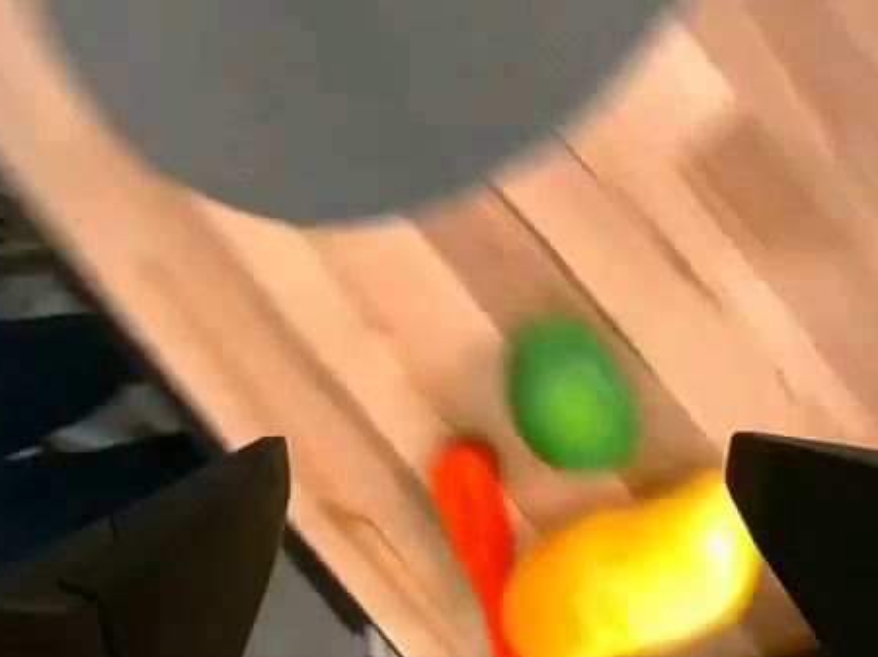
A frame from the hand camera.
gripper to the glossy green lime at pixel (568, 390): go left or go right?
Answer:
Right.
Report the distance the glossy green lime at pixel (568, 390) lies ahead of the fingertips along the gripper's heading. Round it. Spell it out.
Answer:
Five inches.
